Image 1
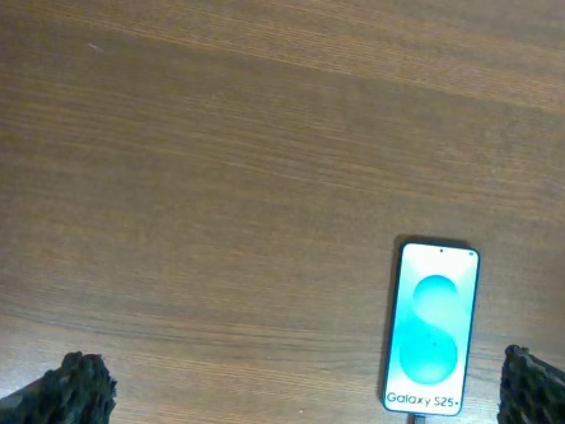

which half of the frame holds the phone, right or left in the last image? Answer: right
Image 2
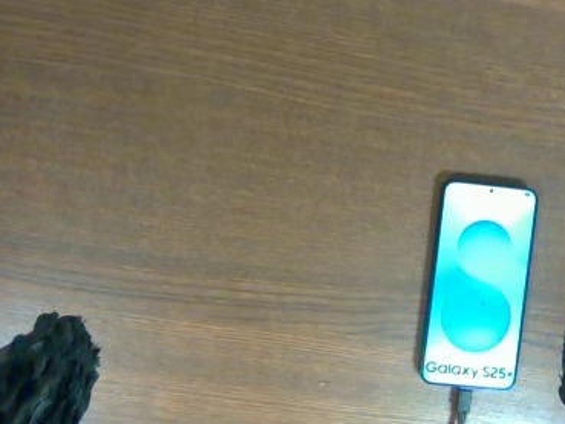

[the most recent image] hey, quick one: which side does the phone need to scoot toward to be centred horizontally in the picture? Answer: left
